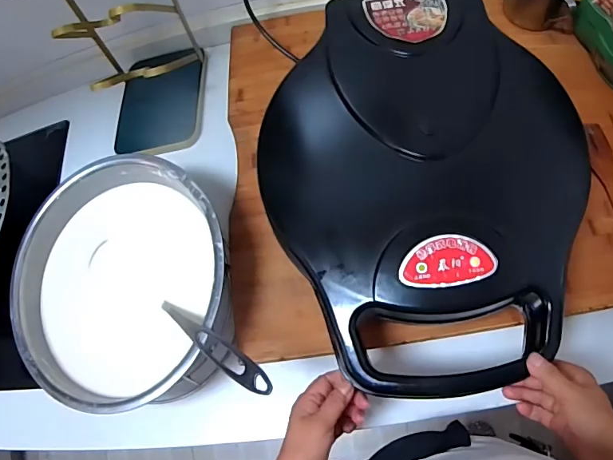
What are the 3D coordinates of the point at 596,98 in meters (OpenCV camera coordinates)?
(0.388, -0.192, 0.574)

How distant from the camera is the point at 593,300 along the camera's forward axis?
48.8 cm

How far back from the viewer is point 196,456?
4.193 feet

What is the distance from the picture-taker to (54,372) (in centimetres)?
49.2

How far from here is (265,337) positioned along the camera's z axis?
54.0 centimetres

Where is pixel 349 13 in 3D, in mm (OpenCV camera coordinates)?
(41, -249, 526)

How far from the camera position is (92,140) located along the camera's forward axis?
0.730 m

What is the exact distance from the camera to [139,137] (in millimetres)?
704

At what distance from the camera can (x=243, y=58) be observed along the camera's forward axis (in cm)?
68.4

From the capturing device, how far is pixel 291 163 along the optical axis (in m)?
0.480

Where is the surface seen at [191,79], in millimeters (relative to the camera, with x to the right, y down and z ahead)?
(-181, -230, 717)

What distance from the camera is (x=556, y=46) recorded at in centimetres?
62.1
